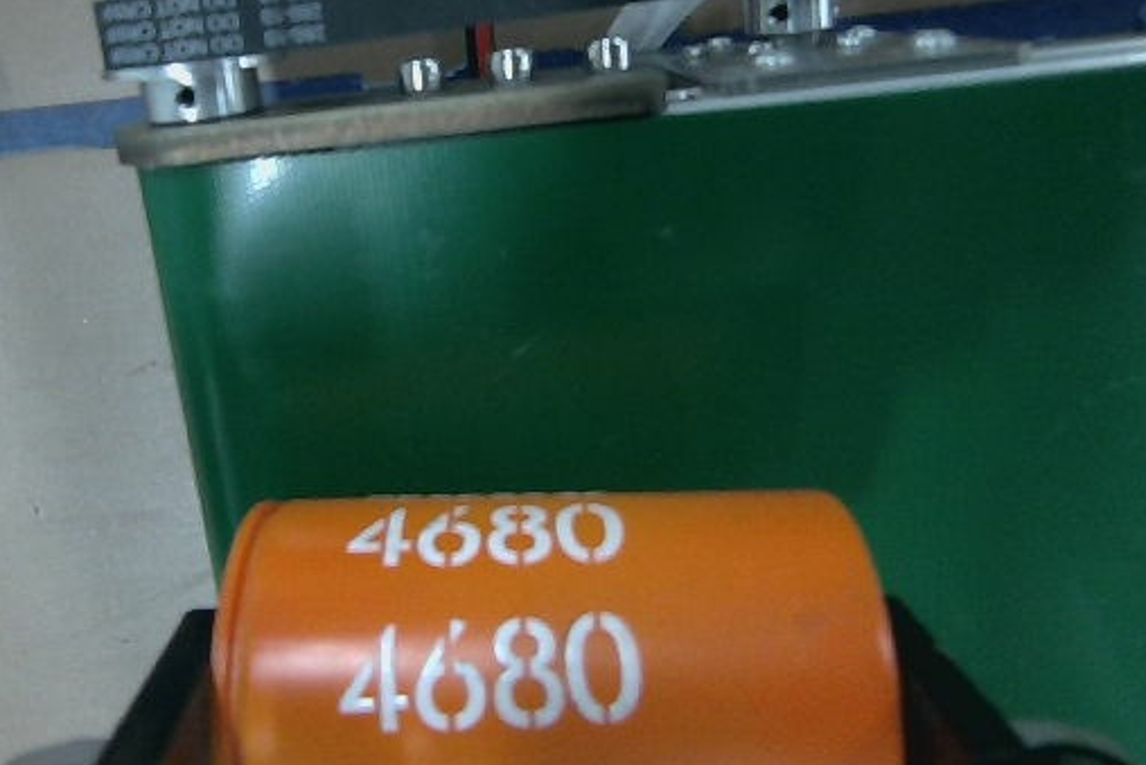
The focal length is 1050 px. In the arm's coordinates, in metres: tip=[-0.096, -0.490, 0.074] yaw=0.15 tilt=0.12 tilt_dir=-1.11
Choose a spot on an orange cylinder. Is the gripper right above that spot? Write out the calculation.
Orange cylinder: pixel (522, 644)
Where the gripper would land: (493, 425)
Gap right in the image ≈ -0.004 m
Gap up in the image ≈ 0.019 m (measured parallel to the ground, though from here the point appears below the landing spot)
Image right, in the arm's axes = (cos(yaw), sin(yaw)) = (cos(0.15), sin(0.15)) = (0.989, 0.149)
Image up, in the arm's axes = (-sin(yaw), cos(yaw)) = (-0.149, 0.989)
Move = gap right × image right + gap up × image up = -0.004 × (0.989, 0.149) + 0.019 × (-0.149, 0.989) = (-0.007, 0.018) m
New position = tip + move = (-0.096, -0.490) + (-0.007, 0.018) = (-0.103, -0.472) m
Distance to move = √((-0.007)² + 0.018²) = 0.019 m
Lined up (within 0.02 m)? 0.019 < 0.02, so yes
